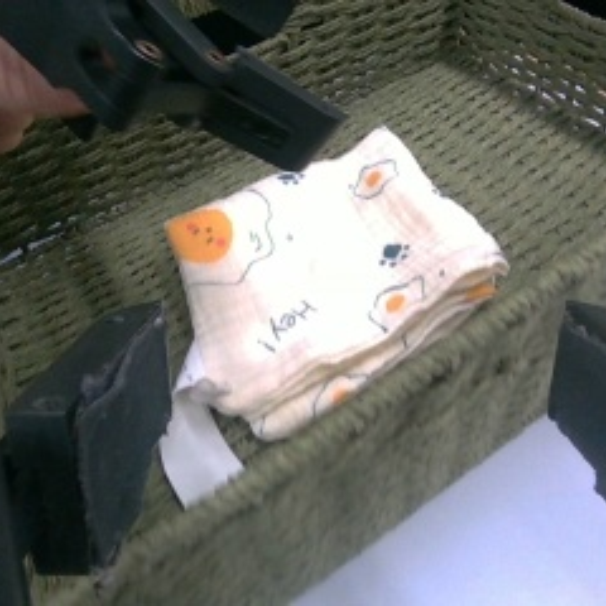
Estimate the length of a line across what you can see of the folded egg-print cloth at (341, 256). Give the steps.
Physical size ≈ 14.8 cm
Endpoints: (187, 355), (440, 193)
Size in the image = sqrt((440 - 187)^2 + (355 - 193)^2) = 300 px
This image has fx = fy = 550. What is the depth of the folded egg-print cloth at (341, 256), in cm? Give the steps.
Distance from the camera = focal length * physical size / size in the image = 550 * 14.8 / 300 = 27.1 cm
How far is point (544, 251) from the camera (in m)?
0.292
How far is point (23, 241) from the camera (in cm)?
33.3
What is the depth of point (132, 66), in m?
0.132
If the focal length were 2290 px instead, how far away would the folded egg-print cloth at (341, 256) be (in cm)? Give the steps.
Distance from the camera = focal length * physical size / size in the image = 2290 * 14.8 / 300 = 113.0 cm
